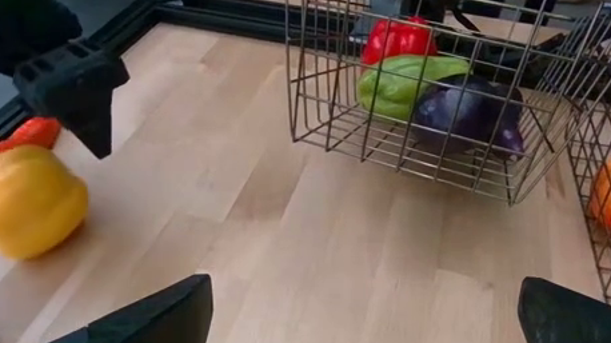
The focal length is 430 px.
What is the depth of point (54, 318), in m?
0.31
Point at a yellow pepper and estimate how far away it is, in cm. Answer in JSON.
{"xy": [22, 196], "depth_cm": 31.6}
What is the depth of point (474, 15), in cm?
63.0
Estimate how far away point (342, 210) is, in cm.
38.7
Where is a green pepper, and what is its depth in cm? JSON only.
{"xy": [398, 90], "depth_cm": 36.5}
